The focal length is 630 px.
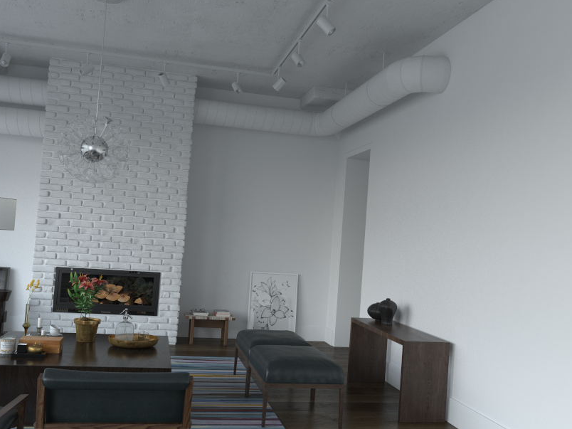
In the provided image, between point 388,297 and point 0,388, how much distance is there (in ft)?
11.9

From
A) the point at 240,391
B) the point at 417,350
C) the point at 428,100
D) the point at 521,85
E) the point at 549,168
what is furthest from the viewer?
the point at 428,100

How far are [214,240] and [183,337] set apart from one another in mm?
1295

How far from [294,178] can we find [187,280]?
6.34 feet

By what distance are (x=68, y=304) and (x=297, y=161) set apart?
336cm

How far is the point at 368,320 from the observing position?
234 inches

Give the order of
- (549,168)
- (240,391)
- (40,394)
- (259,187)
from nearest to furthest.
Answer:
(40,394) → (549,168) → (240,391) → (259,187)

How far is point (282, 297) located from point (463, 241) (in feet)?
12.6

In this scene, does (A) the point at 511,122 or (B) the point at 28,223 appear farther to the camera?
(B) the point at 28,223

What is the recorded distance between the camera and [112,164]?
5033mm

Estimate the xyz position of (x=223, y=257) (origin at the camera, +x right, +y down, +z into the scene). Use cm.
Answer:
(-81, 56, 823)

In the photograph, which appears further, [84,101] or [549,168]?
[84,101]

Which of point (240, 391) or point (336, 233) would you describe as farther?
point (336, 233)

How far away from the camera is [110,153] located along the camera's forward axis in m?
5.30

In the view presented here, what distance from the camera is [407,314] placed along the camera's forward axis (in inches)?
229

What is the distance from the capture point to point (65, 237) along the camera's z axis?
728 centimetres

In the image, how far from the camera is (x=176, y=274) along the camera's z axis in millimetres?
7516

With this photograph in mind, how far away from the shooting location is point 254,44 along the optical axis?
6245 millimetres

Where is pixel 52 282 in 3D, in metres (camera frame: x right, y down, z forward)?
(-2.64, 0.77, 7.23)

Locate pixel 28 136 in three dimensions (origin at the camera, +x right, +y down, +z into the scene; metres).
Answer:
(-3.13, -0.94, 7.79)

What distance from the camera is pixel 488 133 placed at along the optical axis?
15.1 feet

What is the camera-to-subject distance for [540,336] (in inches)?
149

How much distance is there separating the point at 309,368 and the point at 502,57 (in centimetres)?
262
